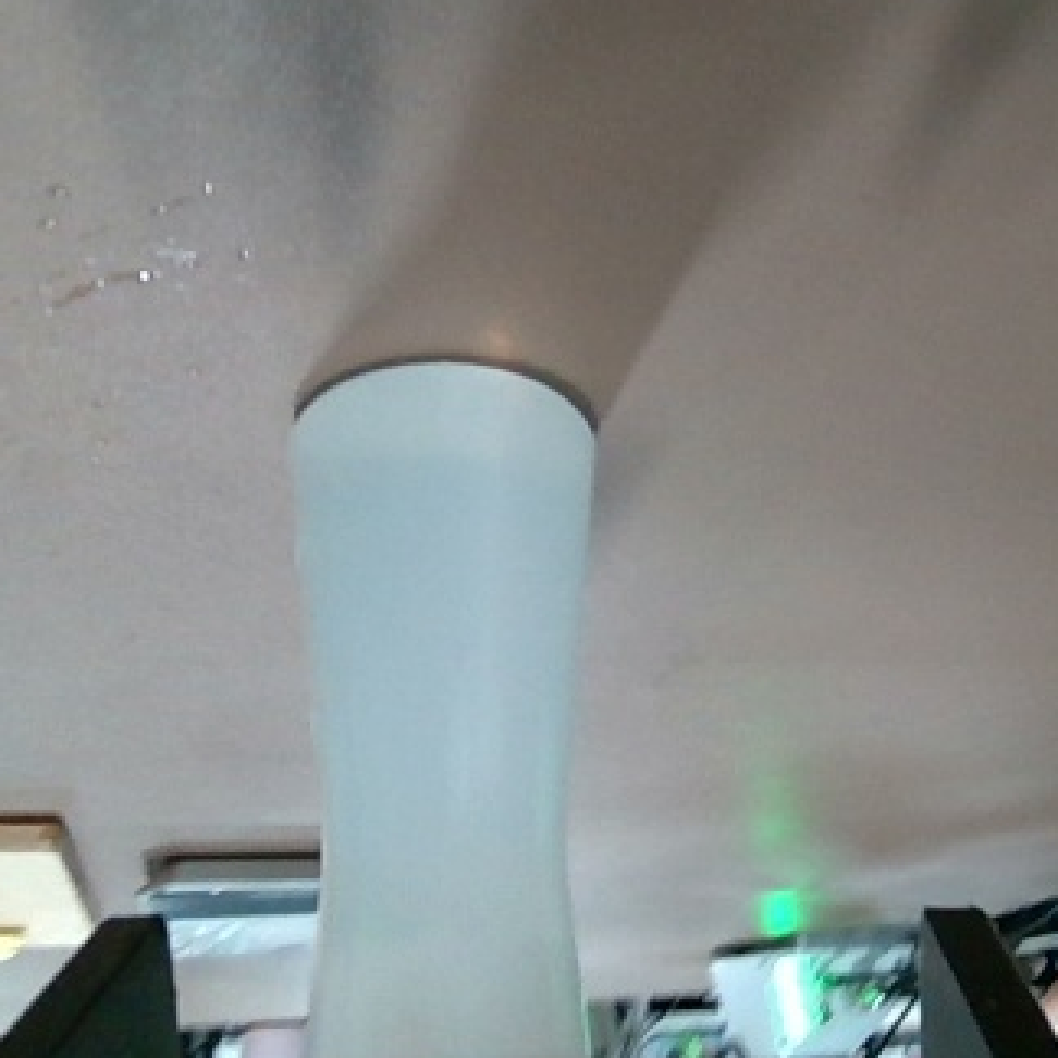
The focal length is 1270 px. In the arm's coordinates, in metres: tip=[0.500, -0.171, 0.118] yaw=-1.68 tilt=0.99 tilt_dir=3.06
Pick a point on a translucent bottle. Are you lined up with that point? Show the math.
Translucent bottle: pixel (445, 772)
Where the gripper would land if lowered straight down: (531, 170)
Error right in the picture ~ -0.024 m
Error up in the picture ~ -0.070 m
Picture right, in the arm's axes = (cos(yaw), sin(yaw)) = (cos(-1.68), sin(-1.68)) = (-0.109, -0.994)
Picture up, in the arm's axes = (-sin(yaw), cos(yaw)) = (0.994, -0.109)
Move = error right * picture right + error up * picture up = -0.024 * (-0.109, -0.994) + (-0.070) * (0.994, -0.109) = (-0.067, 0.031) m
Goal = tip + move = (0.500, -0.171) + (-0.067, 0.031) = (0.433, -0.140) m
Length of the move = sqrt((-0.067)**2 + 0.031**2) = 0.074 m
Lined up (within 0.02 m)? 0.074 >= 0.02, so no
